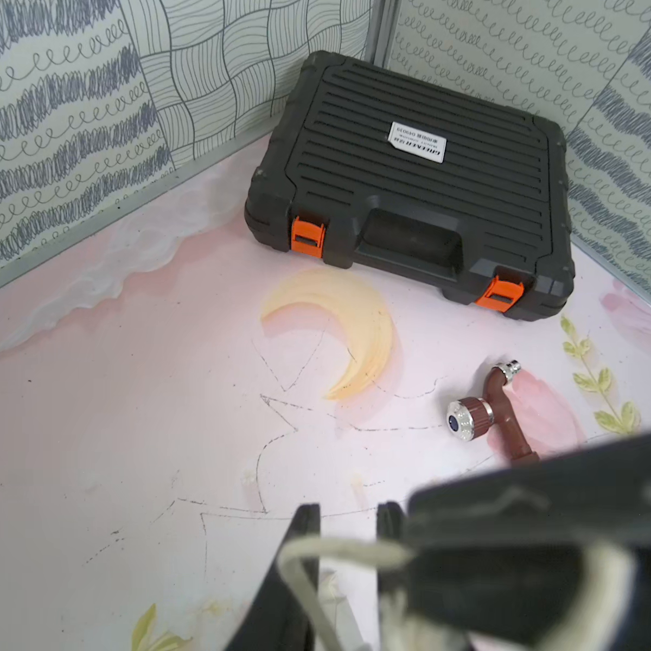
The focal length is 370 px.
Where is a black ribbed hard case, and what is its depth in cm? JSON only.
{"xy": [458, 222], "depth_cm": 40.8}
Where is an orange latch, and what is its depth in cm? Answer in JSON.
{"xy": [505, 292], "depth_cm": 40.3}
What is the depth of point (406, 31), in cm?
59.9
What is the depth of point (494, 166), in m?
0.453
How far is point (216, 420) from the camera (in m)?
0.360
